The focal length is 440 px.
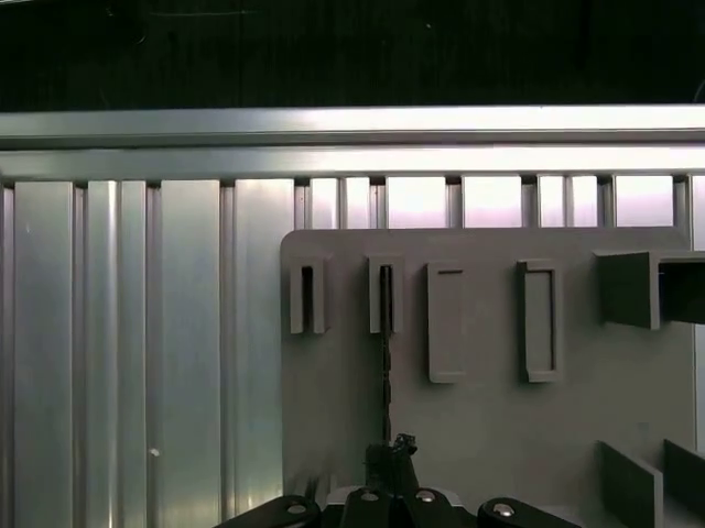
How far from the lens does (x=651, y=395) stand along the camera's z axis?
0.719 ft

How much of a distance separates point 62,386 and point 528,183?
0.880 feet

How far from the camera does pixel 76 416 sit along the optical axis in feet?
0.749

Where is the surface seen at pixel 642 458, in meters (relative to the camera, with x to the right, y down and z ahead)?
(0.148, 0.096, 0.219)

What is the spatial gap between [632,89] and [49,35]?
142.5cm

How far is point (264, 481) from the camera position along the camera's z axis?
22.8 cm

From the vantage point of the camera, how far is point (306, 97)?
1.042m

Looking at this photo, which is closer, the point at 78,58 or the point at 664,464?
the point at 664,464

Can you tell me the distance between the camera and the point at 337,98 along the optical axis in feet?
3.407

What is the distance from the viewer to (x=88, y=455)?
22.9 cm

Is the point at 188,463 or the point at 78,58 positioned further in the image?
the point at 78,58

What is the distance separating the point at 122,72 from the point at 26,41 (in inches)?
9.94

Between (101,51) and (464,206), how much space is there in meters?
1.178

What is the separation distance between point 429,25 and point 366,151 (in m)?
0.981

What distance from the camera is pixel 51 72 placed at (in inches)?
41.76

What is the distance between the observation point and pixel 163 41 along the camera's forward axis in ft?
3.437

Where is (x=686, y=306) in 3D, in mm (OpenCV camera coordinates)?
(159, 17, 204)

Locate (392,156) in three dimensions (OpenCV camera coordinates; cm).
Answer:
(2.2, -5.9, 22.7)

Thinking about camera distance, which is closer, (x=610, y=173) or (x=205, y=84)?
(x=610, y=173)

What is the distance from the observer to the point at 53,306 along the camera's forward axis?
0.746 feet

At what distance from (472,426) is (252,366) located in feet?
0.380
